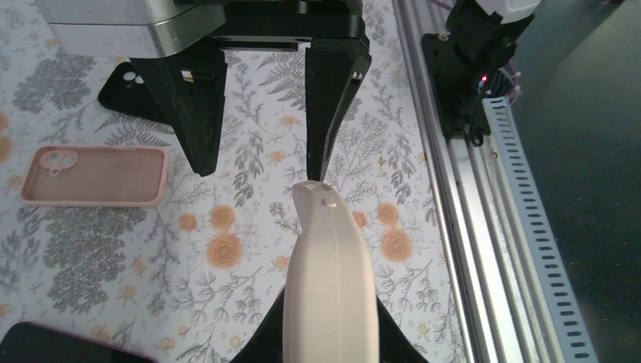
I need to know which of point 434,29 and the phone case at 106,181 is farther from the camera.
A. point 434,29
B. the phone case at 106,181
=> A. point 434,29
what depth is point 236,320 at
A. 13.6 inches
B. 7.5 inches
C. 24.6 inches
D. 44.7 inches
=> A. 13.6 inches
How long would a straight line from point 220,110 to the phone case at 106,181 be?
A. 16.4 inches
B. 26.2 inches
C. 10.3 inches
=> C. 10.3 inches
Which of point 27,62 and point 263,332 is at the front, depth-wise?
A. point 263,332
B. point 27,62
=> A. point 263,332
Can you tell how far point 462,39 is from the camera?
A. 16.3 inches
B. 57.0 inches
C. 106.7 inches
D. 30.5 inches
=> A. 16.3 inches
